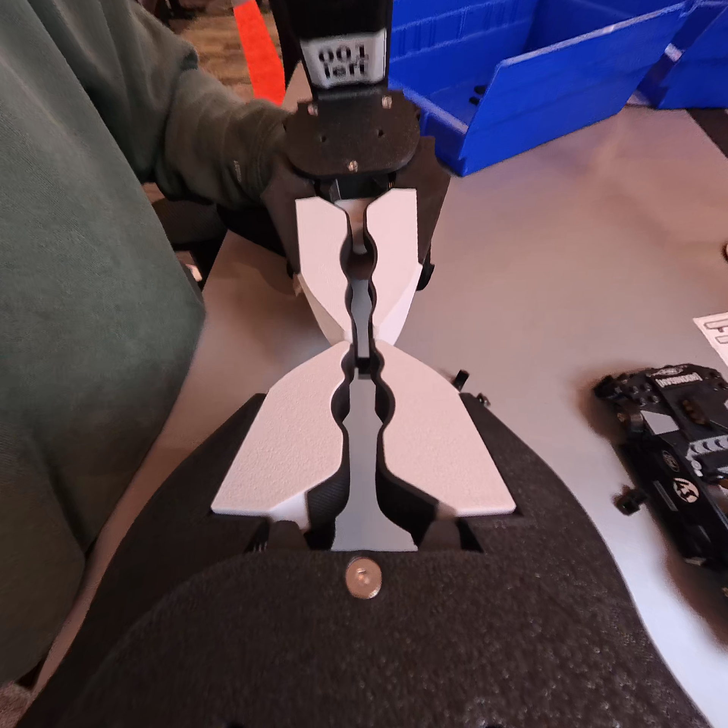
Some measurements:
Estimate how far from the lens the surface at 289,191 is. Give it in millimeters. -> It's roughly 164 mm from the lens.
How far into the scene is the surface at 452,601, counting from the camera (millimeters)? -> Somewhere near 47 mm.
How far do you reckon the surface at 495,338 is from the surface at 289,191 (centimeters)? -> About 18.5 cm apart.
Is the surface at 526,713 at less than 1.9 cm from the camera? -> Nope.
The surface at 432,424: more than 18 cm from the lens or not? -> Nope.
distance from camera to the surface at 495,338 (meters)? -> The surface at 495,338 sits about 0.250 m away.
